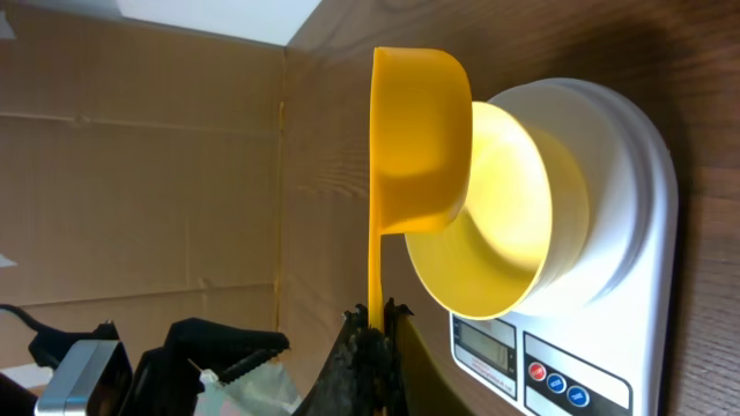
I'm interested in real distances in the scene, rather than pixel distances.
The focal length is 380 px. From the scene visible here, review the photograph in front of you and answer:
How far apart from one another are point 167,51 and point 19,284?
57.2cm

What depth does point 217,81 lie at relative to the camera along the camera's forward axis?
877mm

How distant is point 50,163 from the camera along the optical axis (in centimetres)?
75.7

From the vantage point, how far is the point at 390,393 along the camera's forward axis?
0.203ft

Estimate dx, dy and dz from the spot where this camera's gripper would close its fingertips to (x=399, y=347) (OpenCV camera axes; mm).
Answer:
(7, -7, -21)

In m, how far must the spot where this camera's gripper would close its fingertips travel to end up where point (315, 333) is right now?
0.656

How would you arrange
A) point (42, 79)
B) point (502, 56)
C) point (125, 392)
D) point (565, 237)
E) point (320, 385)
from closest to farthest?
point (320, 385)
point (565, 237)
point (125, 392)
point (502, 56)
point (42, 79)

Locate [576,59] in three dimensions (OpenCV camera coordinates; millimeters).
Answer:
(133, -93, 236)

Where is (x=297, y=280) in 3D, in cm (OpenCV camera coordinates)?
(-15.0, 16.2, 82.0)

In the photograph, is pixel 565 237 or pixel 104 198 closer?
pixel 565 237

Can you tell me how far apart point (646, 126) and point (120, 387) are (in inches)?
12.74

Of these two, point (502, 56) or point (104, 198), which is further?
point (104, 198)

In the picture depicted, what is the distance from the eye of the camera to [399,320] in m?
0.084

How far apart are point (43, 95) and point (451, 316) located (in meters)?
0.893

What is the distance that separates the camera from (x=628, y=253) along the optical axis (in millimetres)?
178

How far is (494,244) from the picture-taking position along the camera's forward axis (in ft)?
0.795

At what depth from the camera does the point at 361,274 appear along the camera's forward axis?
1.713 ft

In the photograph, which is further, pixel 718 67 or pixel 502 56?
pixel 502 56

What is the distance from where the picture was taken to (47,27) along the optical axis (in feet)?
2.427

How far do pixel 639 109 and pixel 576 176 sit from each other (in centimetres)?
5.2

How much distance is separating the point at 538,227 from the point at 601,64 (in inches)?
4.16

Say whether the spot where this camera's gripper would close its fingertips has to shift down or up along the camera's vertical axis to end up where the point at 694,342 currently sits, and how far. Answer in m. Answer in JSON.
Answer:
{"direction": "down", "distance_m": 0.032}

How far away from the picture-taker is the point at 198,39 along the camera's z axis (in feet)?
2.800

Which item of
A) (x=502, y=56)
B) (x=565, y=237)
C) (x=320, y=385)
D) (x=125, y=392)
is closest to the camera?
(x=320, y=385)

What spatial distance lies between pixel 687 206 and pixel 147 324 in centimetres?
98.2

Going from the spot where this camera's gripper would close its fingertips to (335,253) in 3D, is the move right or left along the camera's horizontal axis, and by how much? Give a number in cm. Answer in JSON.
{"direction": "left", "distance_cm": 4.9}

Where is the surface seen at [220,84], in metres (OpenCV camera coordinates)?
(-0.344, -0.285, 0.880)
